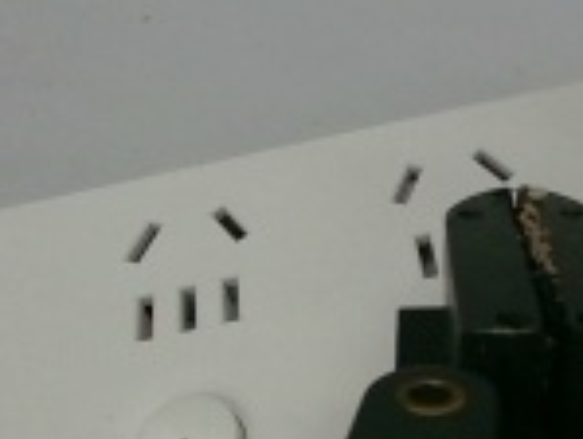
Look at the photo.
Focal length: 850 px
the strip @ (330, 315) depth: 12 centimeters.
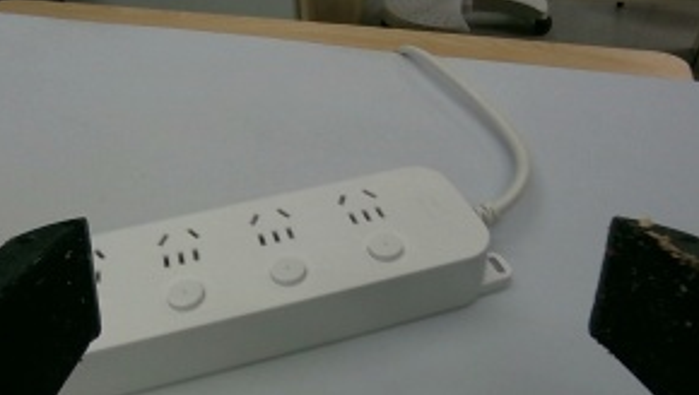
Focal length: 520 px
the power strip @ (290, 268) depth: 21 centimeters.
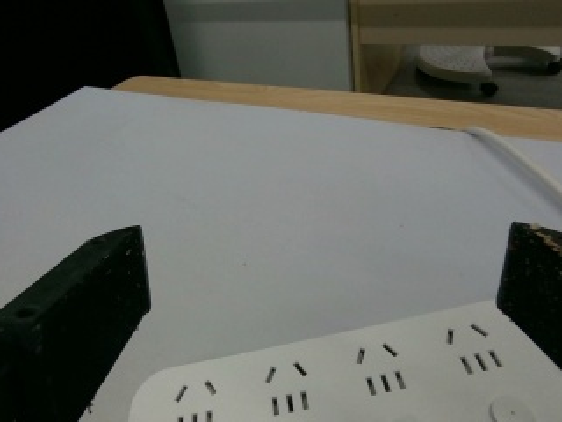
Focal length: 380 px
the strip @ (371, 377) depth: 16 centimeters.
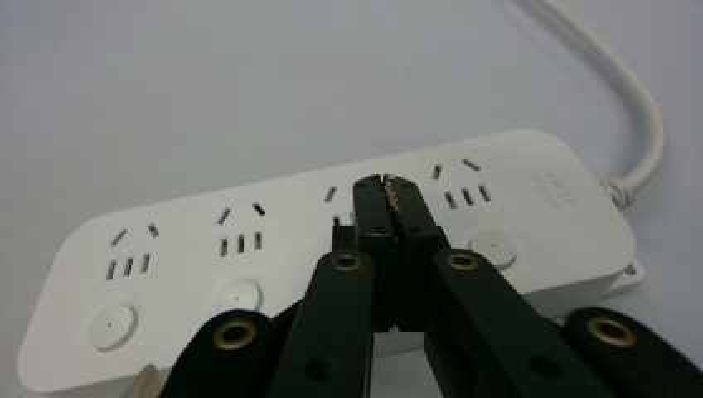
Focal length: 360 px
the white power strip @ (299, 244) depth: 13 centimeters.
